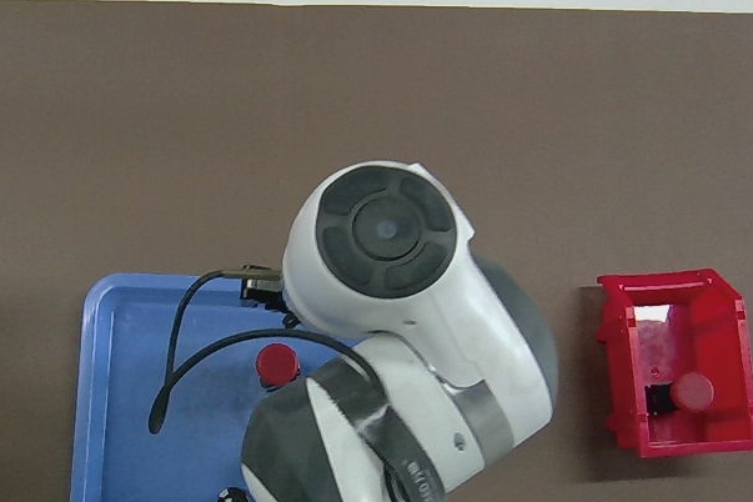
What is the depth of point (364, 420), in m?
0.425
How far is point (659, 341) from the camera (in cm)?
85.3
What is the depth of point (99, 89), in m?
0.891
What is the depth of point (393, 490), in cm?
42.2
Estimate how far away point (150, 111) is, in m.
0.889
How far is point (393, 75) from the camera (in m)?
0.892
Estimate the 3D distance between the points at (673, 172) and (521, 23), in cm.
22.1
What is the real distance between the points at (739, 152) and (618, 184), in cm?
13.0
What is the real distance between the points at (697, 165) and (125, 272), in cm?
59.8
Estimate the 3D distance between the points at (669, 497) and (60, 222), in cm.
67.0
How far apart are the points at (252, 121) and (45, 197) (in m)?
0.229
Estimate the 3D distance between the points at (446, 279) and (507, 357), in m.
0.057
